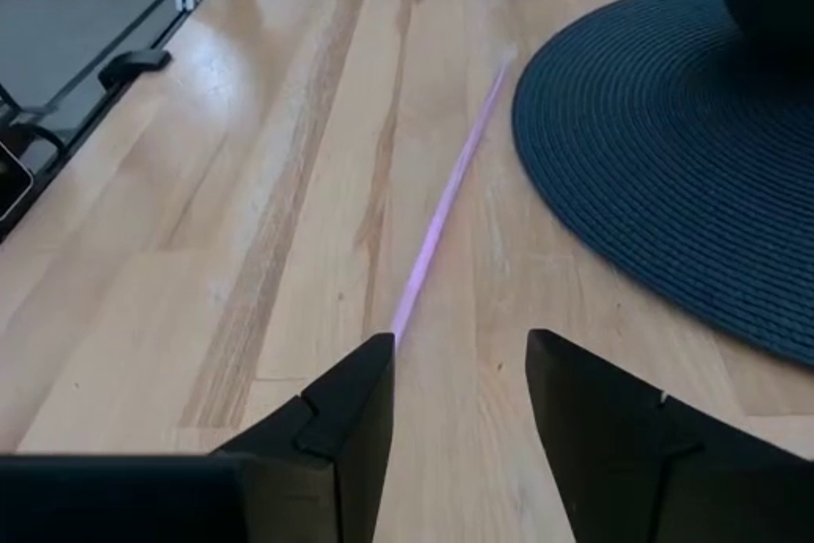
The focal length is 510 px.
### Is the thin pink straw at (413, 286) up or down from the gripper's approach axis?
down

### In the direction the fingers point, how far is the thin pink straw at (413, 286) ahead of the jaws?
12.3 cm

